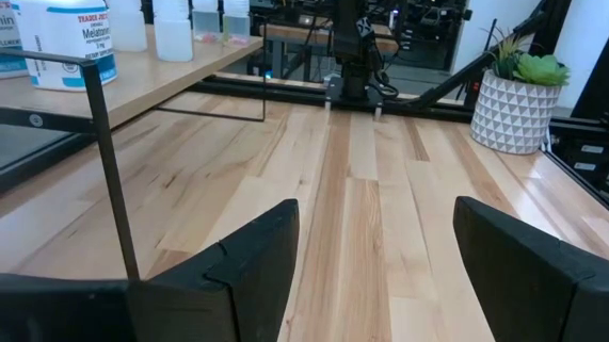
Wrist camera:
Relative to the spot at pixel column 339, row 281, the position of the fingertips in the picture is higher.
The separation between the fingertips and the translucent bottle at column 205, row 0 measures 424mm.
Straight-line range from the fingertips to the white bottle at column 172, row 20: 338mm.
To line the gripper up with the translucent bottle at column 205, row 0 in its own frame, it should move 186mm to the left and 89mm up.
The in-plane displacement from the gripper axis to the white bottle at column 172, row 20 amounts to 186mm to the left and 64mm up.
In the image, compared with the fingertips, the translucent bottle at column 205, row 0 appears higher.
